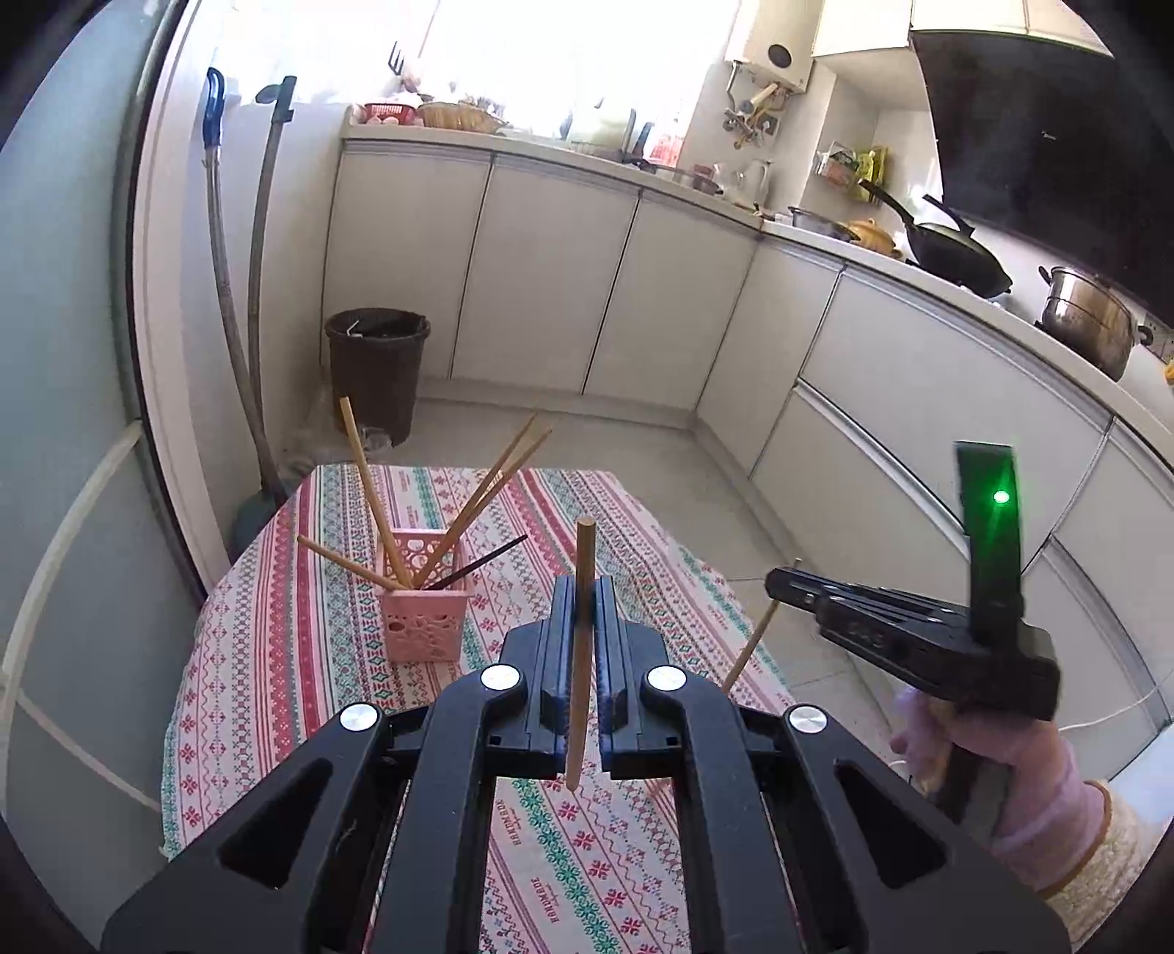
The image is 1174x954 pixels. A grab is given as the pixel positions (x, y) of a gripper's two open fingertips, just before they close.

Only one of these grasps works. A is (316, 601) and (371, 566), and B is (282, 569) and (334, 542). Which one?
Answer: A

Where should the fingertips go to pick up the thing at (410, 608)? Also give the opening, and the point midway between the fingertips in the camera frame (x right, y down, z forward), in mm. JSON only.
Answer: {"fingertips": [[365, 608], [379, 567]], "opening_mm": 40, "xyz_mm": [-156, 78, 297]}

